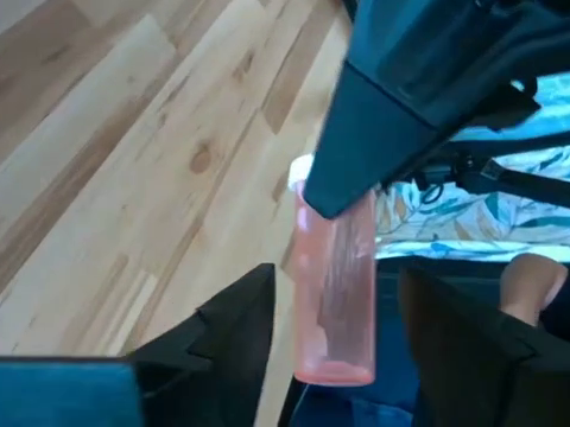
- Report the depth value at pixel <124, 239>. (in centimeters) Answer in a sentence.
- That's 29.5 centimetres.
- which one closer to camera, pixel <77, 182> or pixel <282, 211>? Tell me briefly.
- Pixel <77, 182>, by the look of it.
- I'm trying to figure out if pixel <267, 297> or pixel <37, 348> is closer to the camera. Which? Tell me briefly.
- Pixel <267, 297>.
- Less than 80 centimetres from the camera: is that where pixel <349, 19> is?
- Yes.
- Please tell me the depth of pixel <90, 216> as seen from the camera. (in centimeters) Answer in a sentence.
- I'd estimate 27.6 centimetres.
